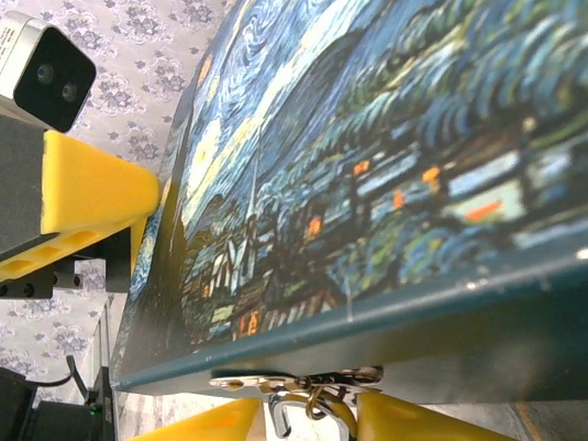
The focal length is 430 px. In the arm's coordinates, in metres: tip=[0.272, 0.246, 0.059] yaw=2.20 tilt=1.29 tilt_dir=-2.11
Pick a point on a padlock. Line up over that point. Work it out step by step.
Padlock: at (309, 404)
Going straight down, the gripper lands at: (309, 414)
Gap right in the picture ≈ 0.007 m
Gap up in the picture ≈ 0.000 m
Picture right, in the arm's axes = (cos(yaw), sin(yaw)) = (cos(2.20), sin(2.20)) = (-0.589, 0.808)
Picture up, in the arm's axes = (-sin(yaw), cos(yaw)) = (-0.808, -0.589)
Move = gap right · picture right + gap up · picture up = 0.007 · (-0.589, 0.808) + 0.000 · (-0.808, -0.589) = (-0.004, 0.006) m
Goal = tip + move = (0.272, 0.246) + (-0.004, 0.006) = (0.268, 0.252) m
Length of the move = √((-0.004)² + 0.006²) = 0.007 m
Lined up to begin with (within 0.02 m)? 0.007 < 0.02, so yes
